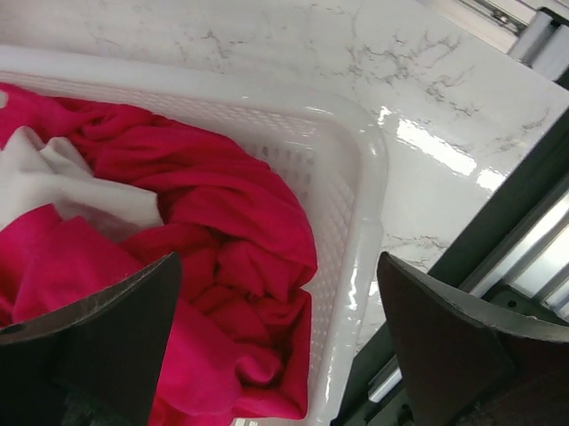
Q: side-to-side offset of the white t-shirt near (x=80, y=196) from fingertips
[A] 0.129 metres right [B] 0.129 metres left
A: [B]
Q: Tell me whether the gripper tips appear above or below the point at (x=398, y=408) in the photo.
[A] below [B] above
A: [B]
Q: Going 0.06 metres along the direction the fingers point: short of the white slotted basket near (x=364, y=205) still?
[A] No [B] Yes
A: [A]
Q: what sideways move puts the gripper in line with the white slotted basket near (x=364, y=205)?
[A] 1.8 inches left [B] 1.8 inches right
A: [B]
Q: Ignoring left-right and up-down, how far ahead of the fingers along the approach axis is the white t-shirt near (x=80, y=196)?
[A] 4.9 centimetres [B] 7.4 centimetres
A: [B]
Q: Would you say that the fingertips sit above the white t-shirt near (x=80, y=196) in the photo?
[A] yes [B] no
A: [B]
